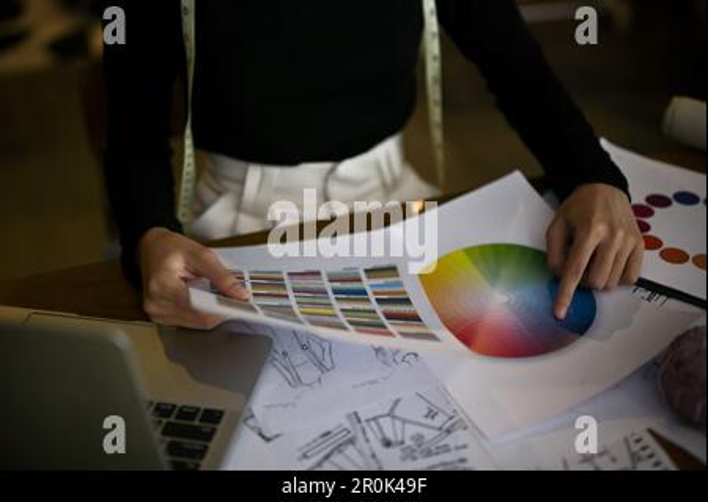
(1) Say the depth of the surface at (510, 376). Tell me briefly.
Solution: Close to 1.069 m.
(2) Distance from camera: which is greater, the color wheel chart at (504, 301) or the white pants? Answer in a sentence.
Solution: The white pants are the more distant one.
(3) State how much farther from the camera the surface at (180, 60) is than the white paper sheet at (474, 372). Answer in a sentence.
Solution: The surface at (180, 60) is farther by 0.321 m.
